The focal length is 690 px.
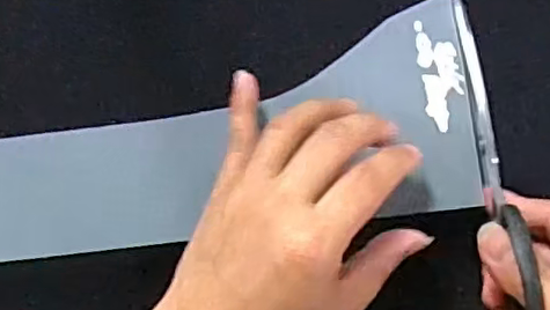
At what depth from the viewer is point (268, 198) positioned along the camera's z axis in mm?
313

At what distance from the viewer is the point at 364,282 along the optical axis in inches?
13.22

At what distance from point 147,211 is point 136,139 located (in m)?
0.046

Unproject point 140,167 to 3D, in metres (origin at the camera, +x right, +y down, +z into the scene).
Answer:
(-0.085, 0.008, 0.433)

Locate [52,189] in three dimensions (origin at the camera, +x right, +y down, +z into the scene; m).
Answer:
(-0.137, 0.021, 0.419)

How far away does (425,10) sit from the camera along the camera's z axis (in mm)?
382

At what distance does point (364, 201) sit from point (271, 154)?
0.049 m

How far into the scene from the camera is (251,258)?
307mm

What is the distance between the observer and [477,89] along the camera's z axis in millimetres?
370

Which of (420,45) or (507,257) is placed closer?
(507,257)

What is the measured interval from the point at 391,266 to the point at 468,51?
12.5 cm

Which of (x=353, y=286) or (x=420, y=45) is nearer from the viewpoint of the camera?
(x=353, y=286)

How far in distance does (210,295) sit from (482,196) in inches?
6.07

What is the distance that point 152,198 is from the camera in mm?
431

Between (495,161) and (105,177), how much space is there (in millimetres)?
230

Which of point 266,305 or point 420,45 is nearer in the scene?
point 266,305

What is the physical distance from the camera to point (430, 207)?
14.59 inches

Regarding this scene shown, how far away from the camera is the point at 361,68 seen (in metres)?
0.384

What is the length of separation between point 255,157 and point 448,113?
0.112m

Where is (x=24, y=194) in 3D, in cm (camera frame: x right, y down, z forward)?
(-15.1, 2.4, 41.3)

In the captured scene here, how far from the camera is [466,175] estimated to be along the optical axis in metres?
0.369
